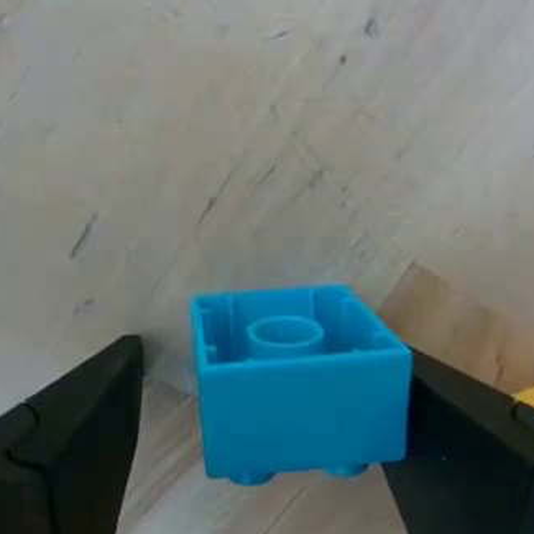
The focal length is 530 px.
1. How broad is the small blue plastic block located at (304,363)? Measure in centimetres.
About 3.0 cm across.
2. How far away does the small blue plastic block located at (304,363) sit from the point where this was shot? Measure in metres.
Somewhere near 0.076 m.
